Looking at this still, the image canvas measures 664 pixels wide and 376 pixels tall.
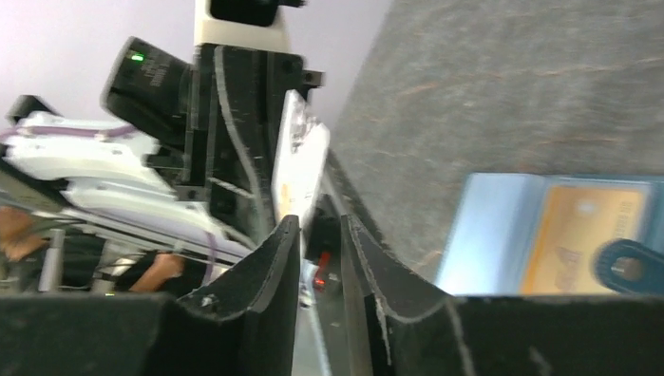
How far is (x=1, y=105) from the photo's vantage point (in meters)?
0.689

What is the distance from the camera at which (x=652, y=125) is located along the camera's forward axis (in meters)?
0.216

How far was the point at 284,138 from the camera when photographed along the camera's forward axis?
0.590ft

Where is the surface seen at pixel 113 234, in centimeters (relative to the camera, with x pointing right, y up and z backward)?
(-42.5, -9.0, -78.8)

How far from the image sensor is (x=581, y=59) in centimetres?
27.2

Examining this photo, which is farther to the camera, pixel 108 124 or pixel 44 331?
pixel 108 124

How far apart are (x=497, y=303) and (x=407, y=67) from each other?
1.750 feet

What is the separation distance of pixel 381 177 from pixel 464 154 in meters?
0.149

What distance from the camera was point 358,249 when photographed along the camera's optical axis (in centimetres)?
10.8

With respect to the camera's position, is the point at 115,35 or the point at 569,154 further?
the point at 115,35

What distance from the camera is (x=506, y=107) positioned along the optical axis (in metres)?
0.326

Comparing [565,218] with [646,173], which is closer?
[646,173]

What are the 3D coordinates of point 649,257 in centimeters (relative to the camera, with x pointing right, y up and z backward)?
(12.6, -2.8, -16.5)

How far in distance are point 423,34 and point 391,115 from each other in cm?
11.1

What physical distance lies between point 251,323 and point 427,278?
0.305 meters

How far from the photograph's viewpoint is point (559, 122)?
0.272m

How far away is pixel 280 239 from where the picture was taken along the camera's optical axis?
0.375 ft

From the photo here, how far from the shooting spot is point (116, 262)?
833 mm

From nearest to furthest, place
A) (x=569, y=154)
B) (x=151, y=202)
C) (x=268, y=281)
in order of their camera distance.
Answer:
(x=268, y=281)
(x=569, y=154)
(x=151, y=202)

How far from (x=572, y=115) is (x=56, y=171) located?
1.572ft

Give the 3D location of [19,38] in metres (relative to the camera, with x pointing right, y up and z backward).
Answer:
(-0.516, 0.247, -0.652)

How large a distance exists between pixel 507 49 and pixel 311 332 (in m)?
0.390

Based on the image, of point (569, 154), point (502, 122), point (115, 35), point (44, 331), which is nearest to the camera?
point (44, 331)
